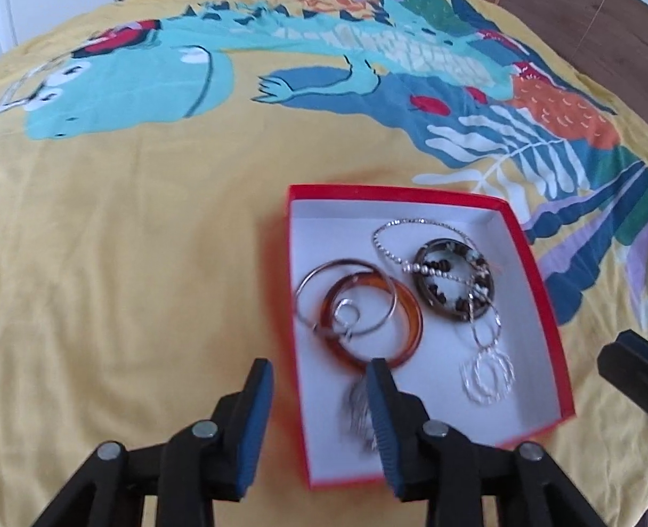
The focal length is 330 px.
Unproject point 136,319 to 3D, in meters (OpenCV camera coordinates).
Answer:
(-0.130, 0.037, 0.197)

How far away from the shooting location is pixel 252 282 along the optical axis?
0.741 ft

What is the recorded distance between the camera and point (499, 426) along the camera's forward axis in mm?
201

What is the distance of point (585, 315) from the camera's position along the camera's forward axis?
0.864 feet

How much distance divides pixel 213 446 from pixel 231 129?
307 mm

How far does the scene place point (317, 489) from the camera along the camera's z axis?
0.534ft

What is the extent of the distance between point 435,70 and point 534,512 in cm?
61.9

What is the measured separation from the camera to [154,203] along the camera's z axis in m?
0.245

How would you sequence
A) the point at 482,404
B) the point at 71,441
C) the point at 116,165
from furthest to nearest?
the point at 116,165 → the point at 482,404 → the point at 71,441

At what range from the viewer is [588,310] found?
0.874ft

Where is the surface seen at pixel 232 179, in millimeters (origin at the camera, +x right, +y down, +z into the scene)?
(-79, -73, 270)

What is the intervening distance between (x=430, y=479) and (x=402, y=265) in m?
0.205

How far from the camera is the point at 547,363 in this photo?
8.32 inches

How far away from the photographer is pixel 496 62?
0.564 meters

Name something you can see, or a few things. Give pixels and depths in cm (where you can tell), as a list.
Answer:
- thin silver bangle (310, 277)
- silver chain (391, 254)
- amber bangle (413, 318)
- red box (531, 263): 24.3 cm
- yellow cover (110, 254): 21.6 cm
- dark beaded bracelet (452, 306)

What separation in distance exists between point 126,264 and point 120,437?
4.93 inches

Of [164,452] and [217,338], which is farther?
[217,338]

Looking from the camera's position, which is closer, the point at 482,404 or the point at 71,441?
the point at 71,441
